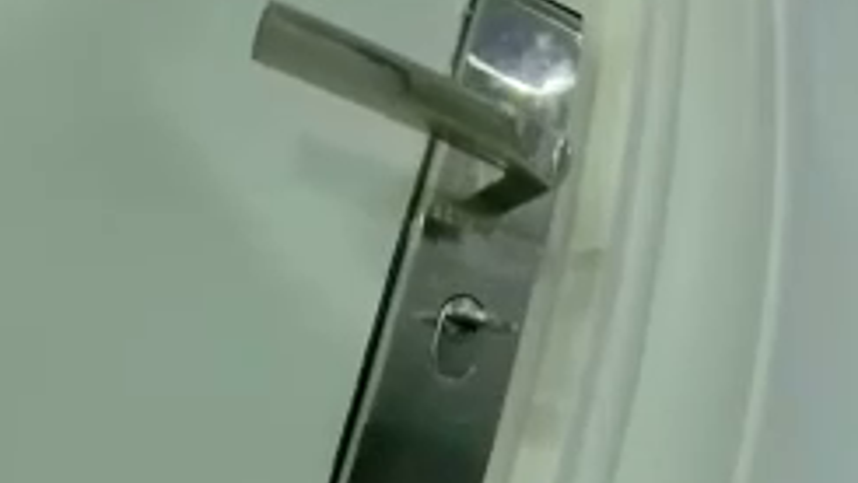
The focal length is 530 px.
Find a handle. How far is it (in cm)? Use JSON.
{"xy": [337, 61], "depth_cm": 18.0}
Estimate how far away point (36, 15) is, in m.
0.22
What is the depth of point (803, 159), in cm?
28.3
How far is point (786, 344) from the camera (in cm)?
25.7
